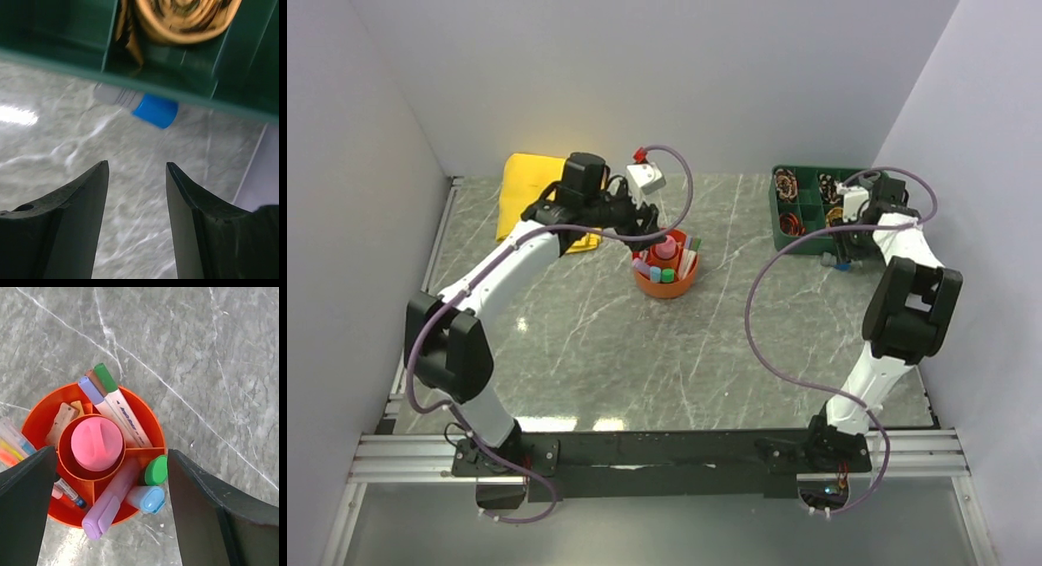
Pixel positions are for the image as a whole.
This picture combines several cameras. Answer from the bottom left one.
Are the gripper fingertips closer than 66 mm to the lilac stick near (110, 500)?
no
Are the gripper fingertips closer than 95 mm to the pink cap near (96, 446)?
yes
